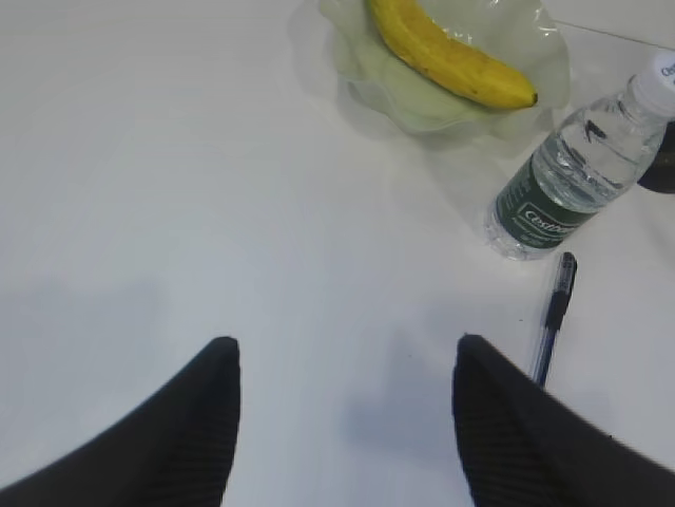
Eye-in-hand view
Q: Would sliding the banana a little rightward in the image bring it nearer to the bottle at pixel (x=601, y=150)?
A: yes
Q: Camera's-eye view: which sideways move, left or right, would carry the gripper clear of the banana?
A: left
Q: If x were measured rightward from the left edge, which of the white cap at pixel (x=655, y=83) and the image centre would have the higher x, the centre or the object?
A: the object
